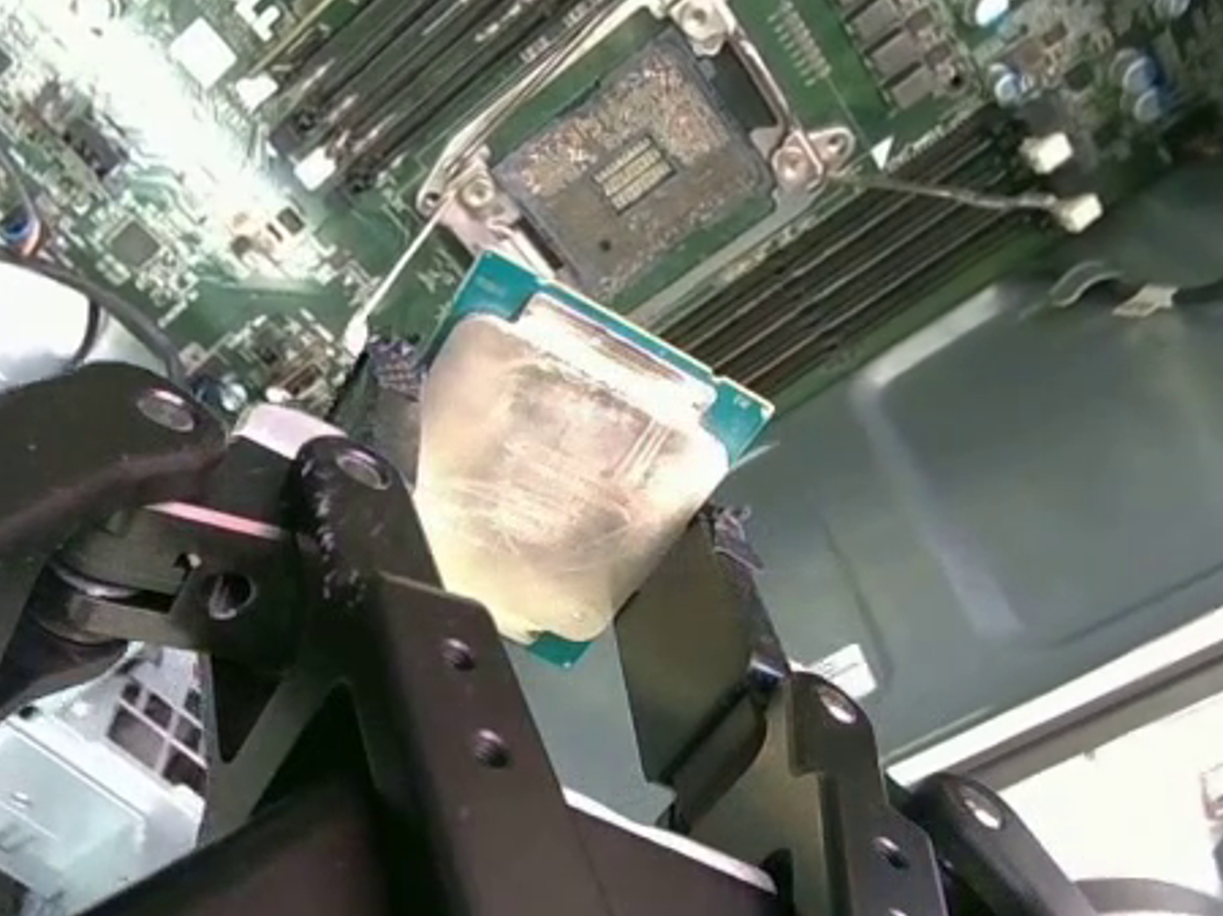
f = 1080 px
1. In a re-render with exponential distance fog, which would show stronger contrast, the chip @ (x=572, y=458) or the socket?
the chip
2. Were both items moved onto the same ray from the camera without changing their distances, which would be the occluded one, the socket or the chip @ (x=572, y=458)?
the socket
